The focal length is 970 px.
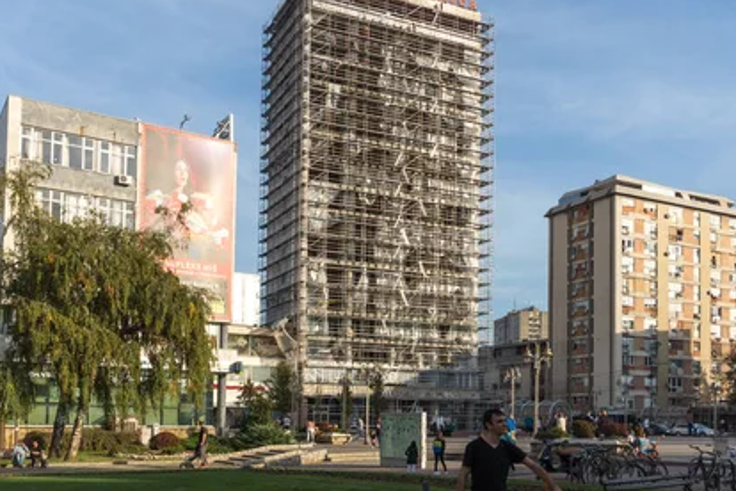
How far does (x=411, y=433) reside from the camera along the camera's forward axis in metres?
33.3

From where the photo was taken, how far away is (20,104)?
180 ft

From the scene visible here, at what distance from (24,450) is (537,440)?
19.7m

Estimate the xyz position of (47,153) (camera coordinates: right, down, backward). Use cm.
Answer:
(-1854, -529, -5562)

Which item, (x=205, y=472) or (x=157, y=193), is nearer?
(x=205, y=472)

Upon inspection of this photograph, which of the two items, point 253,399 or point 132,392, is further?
point 253,399

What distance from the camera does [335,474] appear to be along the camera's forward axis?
93.9 feet

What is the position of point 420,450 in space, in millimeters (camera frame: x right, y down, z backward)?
(1740, 6846, -32742)

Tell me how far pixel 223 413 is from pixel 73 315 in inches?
933

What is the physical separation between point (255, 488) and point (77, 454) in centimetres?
1926

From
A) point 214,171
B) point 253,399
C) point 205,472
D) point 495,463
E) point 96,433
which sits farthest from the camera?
point 214,171

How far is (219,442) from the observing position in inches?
1735

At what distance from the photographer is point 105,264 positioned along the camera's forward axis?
1506 inches

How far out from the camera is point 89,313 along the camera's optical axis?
37.6 metres

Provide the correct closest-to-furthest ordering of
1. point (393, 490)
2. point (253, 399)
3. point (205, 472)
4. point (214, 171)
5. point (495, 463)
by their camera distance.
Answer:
point (495, 463)
point (393, 490)
point (205, 472)
point (253, 399)
point (214, 171)

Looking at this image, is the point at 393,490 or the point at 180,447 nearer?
the point at 393,490

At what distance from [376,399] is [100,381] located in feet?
138

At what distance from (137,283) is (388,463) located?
12693 mm

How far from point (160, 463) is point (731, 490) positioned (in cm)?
2216

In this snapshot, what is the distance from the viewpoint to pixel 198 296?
4151 cm

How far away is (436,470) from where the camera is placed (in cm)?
3132

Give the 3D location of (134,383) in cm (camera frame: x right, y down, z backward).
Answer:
(-926, 545, -3843)

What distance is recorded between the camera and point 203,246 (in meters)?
60.1
